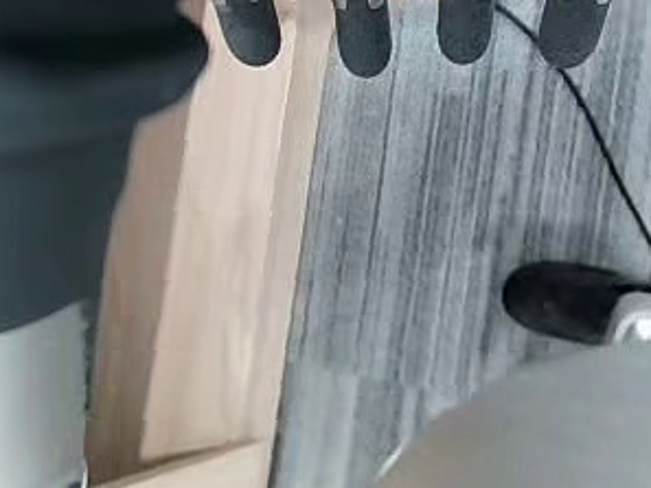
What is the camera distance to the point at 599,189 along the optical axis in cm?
61.2

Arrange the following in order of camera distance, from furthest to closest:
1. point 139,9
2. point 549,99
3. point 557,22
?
point 549,99 > point 557,22 > point 139,9

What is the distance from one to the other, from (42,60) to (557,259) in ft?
2.02

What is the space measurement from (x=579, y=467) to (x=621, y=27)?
0.55m

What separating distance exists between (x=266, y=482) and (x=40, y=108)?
2.297ft

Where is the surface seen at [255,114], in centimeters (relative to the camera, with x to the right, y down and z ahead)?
(-6.8, -12.7, 66.9)

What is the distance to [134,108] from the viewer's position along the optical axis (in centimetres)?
6.1

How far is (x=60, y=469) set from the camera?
7.9 cm

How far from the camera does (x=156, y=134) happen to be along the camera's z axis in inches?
27.77

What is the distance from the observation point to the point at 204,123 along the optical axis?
2.244 feet

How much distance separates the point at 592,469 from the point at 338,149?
22.32 inches

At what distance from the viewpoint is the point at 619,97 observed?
2.002 ft

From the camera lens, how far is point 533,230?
0.63 m

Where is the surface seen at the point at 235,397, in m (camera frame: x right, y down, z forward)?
(-0.084, 0.144, 0.662)

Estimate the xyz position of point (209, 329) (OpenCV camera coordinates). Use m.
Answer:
(-0.112, 0.082, 0.674)

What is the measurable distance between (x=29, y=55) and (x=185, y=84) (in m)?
0.02

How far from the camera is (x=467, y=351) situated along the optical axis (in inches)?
25.53

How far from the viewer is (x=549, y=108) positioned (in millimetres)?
633

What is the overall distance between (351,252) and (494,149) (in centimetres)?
17.3

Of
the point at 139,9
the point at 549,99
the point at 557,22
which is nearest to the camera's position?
the point at 139,9

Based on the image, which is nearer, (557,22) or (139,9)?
(139,9)
